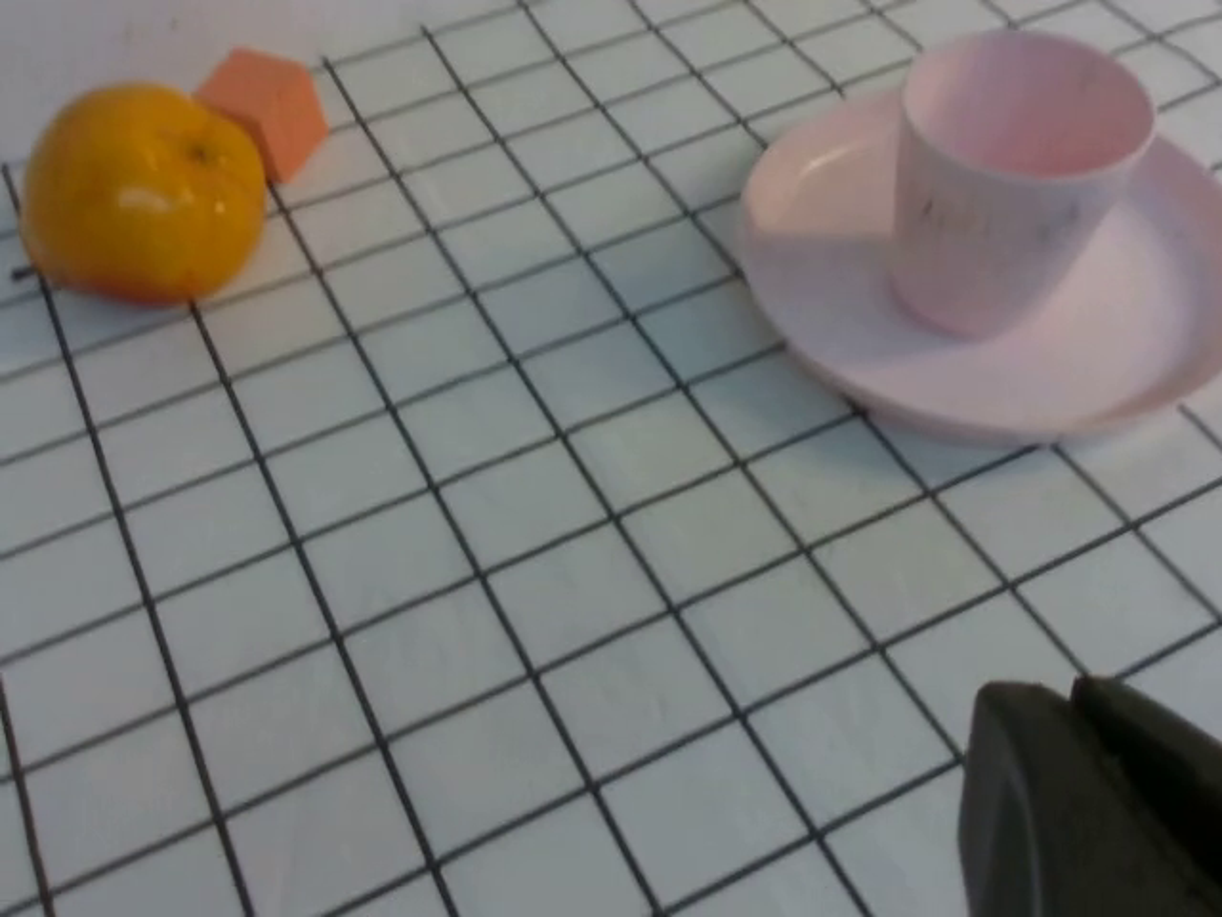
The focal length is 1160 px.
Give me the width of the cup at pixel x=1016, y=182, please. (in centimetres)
7 cm
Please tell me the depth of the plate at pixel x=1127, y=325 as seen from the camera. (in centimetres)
42 cm
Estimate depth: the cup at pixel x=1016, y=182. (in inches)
14 in
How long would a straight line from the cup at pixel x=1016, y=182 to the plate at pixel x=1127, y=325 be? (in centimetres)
10 cm
